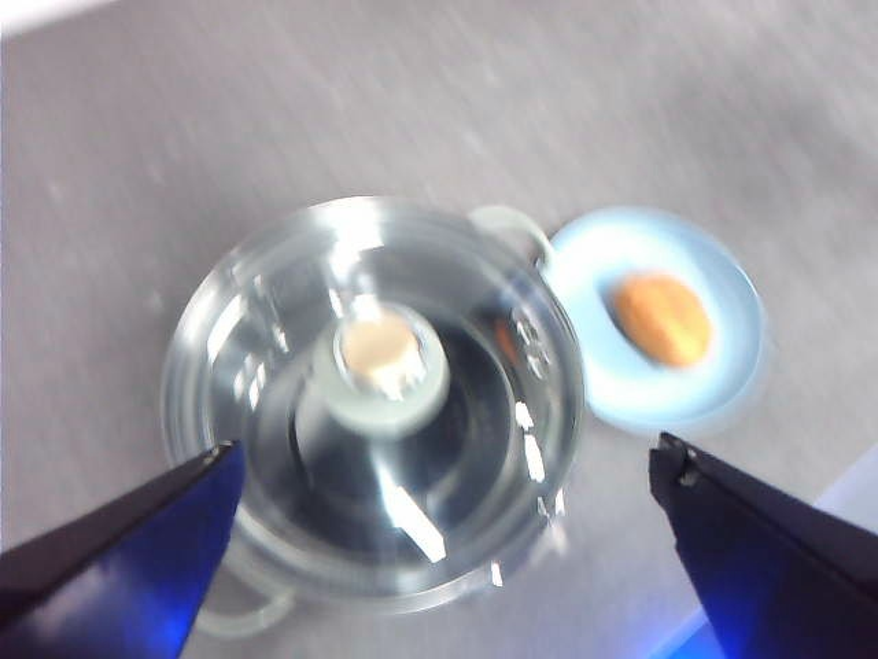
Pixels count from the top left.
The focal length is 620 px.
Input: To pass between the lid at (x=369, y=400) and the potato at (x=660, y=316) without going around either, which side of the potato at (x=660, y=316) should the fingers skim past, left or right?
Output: left
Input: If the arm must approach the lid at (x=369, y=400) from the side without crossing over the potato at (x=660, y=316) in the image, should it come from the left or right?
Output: left
